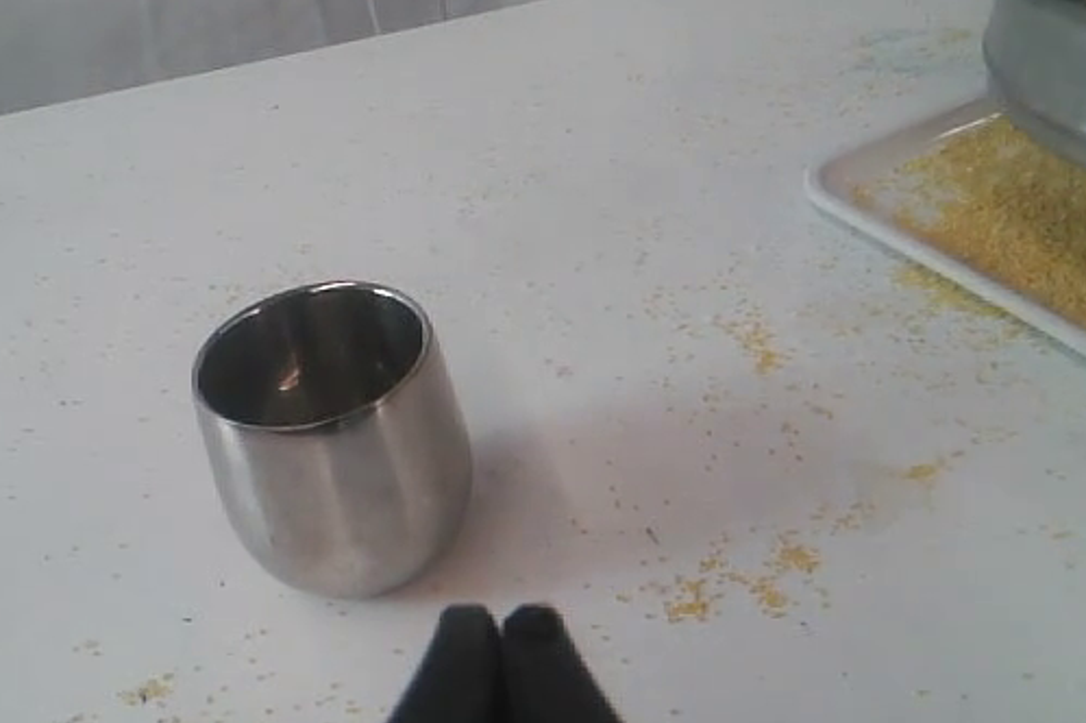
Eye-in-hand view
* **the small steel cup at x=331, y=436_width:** 7 centimeters
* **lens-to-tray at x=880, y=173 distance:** 47 centimeters
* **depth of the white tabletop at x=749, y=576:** 31 centimeters
